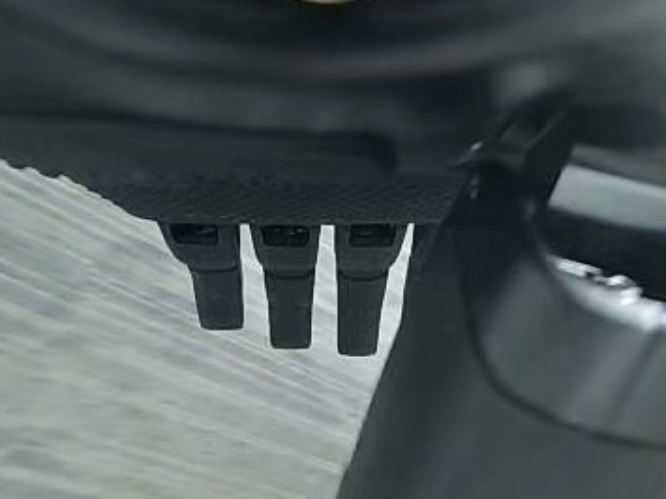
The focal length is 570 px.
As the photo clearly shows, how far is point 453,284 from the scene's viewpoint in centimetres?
6.9

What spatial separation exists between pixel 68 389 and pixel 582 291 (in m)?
0.66

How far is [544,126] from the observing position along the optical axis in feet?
0.20

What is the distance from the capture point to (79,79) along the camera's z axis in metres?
0.06

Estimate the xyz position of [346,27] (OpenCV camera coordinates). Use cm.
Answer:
(0.1, -1.9, 5.4)

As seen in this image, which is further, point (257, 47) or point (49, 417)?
point (49, 417)

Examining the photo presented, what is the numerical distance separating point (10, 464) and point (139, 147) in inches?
25.64

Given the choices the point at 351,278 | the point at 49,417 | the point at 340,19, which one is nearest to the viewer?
the point at 340,19

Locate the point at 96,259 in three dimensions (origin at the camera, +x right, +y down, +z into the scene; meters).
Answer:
(-0.265, 0.013, 0.648)

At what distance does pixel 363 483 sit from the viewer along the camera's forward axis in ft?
0.27

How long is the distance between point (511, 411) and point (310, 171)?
0.04m

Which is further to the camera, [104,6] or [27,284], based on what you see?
[27,284]

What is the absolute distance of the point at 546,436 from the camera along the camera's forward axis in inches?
2.39

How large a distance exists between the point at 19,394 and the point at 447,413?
0.64 metres

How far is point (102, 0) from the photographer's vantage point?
0.176ft

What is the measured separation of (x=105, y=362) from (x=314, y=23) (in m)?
0.66

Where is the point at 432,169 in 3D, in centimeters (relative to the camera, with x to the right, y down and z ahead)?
(1.1, -0.9, 6.6)

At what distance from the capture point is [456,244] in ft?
0.22

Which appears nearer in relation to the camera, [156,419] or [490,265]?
[490,265]

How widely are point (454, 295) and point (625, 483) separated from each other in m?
0.03

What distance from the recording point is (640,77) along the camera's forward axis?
5.6cm

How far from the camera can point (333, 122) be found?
2.37 inches

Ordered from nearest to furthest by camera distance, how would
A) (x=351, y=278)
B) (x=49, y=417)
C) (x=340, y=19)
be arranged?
(x=340, y=19) → (x=351, y=278) → (x=49, y=417)
